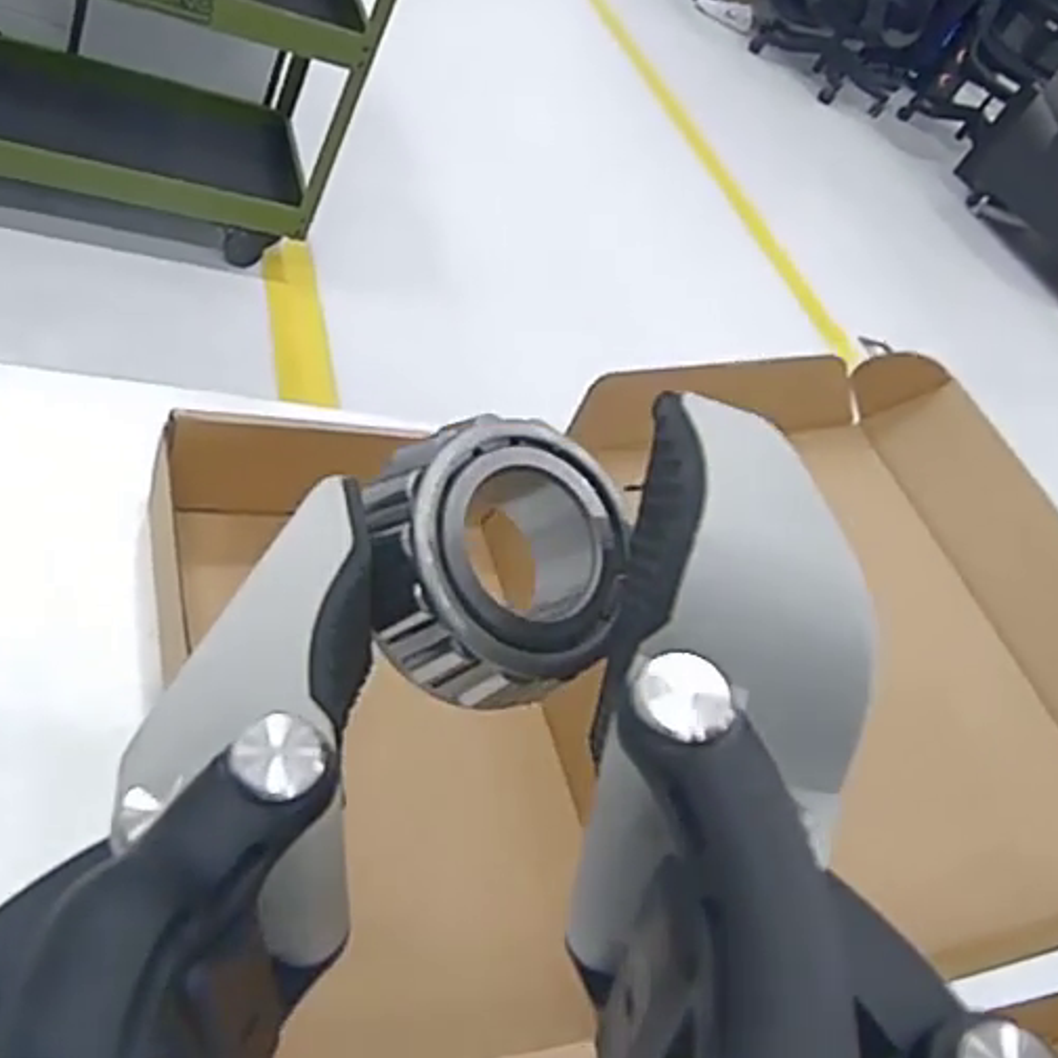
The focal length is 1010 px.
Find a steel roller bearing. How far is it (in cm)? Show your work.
Position in the image: (439, 620)
Edges: (488, 418), (508, 707)
Size in pixels = √((508 − 488)² + (707 − 418)²) = 290 px
True size ≈ 3.5 cm
Distance = focal length × true size ÷ size in pixels = 1010 × 3.5 ÷ 290 = 12.2 cm
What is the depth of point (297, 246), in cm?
173.3
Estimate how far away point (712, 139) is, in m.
2.78
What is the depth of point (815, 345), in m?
2.19
